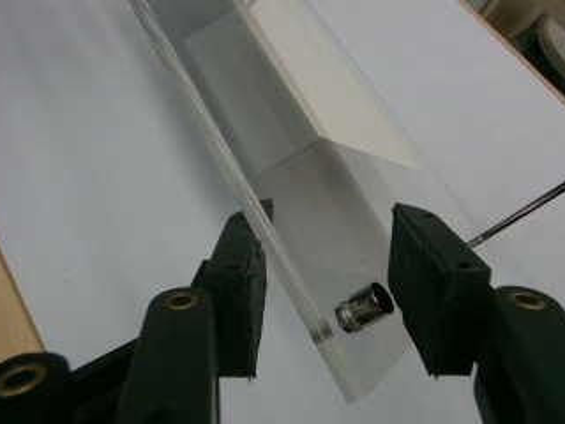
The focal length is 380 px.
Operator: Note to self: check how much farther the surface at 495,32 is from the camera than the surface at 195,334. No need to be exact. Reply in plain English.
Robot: 40 cm more distance.
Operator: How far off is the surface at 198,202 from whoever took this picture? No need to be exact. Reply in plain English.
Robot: 23 cm from the camera.
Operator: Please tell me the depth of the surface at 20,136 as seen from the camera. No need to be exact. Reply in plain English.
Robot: 22 cm.
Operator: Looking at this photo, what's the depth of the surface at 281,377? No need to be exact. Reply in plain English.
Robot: Looks like 20 cm.
